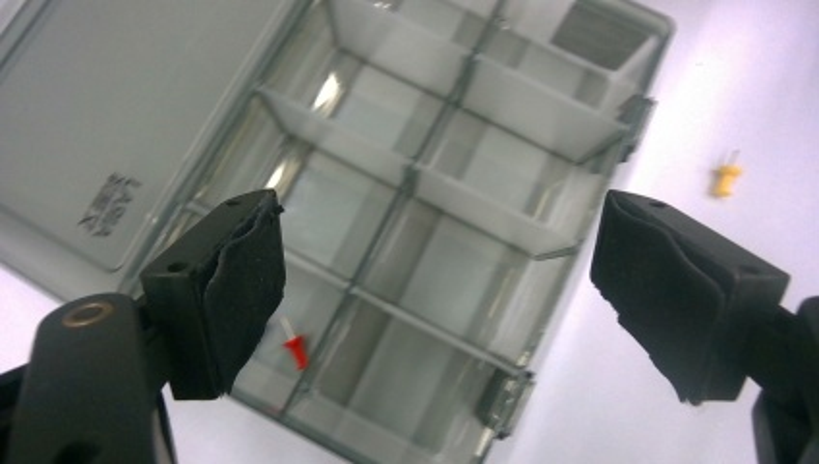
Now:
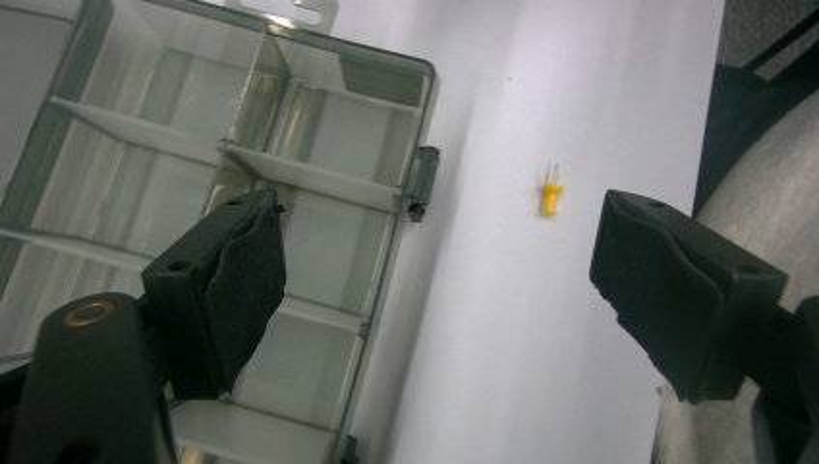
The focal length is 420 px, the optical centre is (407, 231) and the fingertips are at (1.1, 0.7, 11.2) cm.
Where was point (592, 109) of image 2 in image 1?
[775, 106]
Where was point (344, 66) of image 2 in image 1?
[570, 14]
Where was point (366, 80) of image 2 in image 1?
[581, 32]
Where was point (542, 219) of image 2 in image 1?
[711, 198]
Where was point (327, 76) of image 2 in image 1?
[540, 20]
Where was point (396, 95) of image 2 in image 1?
[601, 54]
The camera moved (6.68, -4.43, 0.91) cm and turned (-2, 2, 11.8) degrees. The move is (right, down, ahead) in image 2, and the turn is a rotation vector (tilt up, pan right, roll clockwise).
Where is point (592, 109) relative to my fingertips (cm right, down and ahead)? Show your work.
In image 1: (775, 106)
Lens distortion: small
With the camera's turn undone = (775, 106) rotated by (2, -2, -11.8) degrees = (721, 23)
Shift in x = 721 - 592 = 129 px
Pixels from centre = 721 - 407 = 314 px
Depth = (focal length * move right - pixels from centre * move ahead) / shift = (420 * 6.68 - 314 * 0.91) / 129 = (2805.6 - 285.74) / 129 = 2519.86 / 129 = 19.5 cm
Right of the camera = (x - centre x) * depth / focal length = (592 - 407) * 19.5 / 420 = 8.6 cm
Down from the camera = (y - centre y) * depth / focal length = (109 - 231) * 19.5 / 420 = -5.7 cm
Offset = (right, down, depth) - fingertips = (8.6, -5.7, 19.5) - (1.1, 0.7, 11.2) = (7.5, -6.4, 8.3) cm
If I closed now, would that point be between the fingertips? no
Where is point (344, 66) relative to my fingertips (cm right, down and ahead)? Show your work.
In image 1: (570, 14)
Lens distortion: small
With the camera's turn undone = (570, 14) rotated by (2, -2, -11.8) degrees = (507, -30)
Shift in x = 507 - 344 = 163 px
Pixels from centre = 507 - 407 = 100 px
Depth = (focal length * move right - pixels from centre * move ahead) / shift = (420 * 6.68 - 100 * 0.91) / 163 = (2805.6 - 91) / 163 = 2714.6 / 163 = 16.7 cm
Right of the camera = (x - centre x) * depth / focal length = (344 - 407) * 16.7 / 420 = -2.5 cm
Down from the camera = (y - centre y) * depth / focal length = (66 - 231) * 16.7 / 420 = -6.6 cm
Offset = (right, down, depth) - fingertips = (-2.5, -6.6, 16.7) - (1.1, 0.7, 11.2) = (-3.6, -7.3, 5.5) cm
If I closed now, would that point be between the fingertips? no
